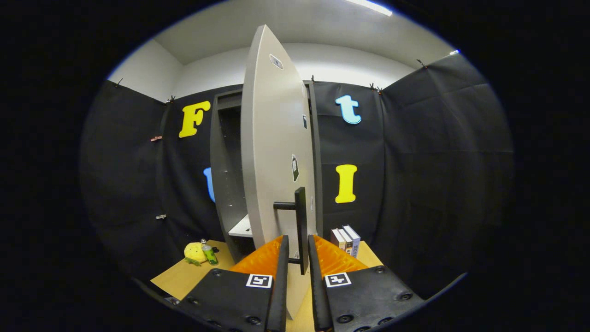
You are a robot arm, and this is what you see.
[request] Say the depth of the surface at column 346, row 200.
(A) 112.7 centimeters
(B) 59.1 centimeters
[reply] B
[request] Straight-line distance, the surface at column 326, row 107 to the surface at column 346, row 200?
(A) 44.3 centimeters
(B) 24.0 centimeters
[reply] A
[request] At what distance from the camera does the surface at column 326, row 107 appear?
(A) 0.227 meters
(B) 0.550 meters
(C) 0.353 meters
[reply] B
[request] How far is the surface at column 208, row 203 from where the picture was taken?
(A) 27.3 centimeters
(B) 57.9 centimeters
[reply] B
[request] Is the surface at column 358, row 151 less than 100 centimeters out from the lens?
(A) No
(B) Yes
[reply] B
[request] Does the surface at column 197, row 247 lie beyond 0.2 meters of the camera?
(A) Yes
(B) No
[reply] A
